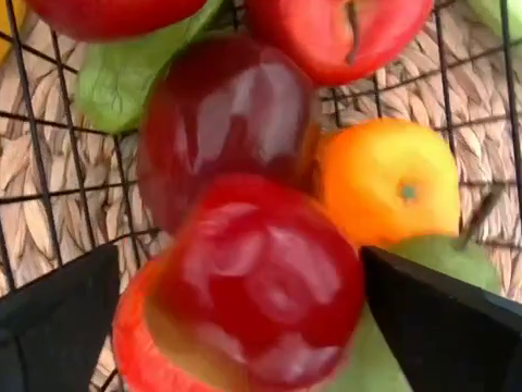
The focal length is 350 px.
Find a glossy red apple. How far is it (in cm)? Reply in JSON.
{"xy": [227, 113], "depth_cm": 12.4}
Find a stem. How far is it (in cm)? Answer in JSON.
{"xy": [350, 54], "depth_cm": 14.4}
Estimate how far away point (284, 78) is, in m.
0.128
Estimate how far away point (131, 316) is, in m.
0.148
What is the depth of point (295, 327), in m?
0.082
